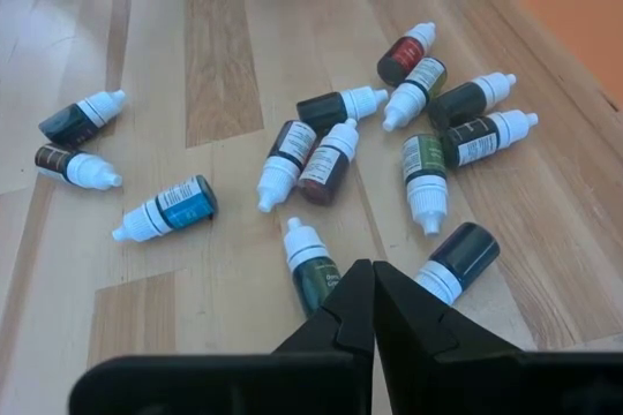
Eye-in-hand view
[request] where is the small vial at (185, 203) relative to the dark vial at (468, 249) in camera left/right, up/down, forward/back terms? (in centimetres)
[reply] left: 12.1 centimeters, up: 1.8 centimeters, forward: 2.7 centimeters
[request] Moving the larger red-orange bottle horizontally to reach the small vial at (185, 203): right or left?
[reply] left
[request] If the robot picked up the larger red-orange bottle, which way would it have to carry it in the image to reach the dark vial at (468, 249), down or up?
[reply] down
